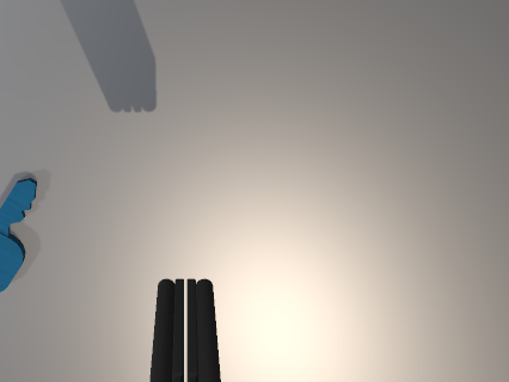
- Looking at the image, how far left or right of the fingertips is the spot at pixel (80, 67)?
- Left by 3.0cm
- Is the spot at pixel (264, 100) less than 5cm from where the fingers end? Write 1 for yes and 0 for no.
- 0
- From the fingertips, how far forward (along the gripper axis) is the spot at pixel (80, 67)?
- 5.2cm
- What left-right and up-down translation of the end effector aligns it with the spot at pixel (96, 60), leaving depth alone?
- Left by 2.6cm, up by 4.8cm
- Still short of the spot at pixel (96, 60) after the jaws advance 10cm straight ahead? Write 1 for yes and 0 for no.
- 0
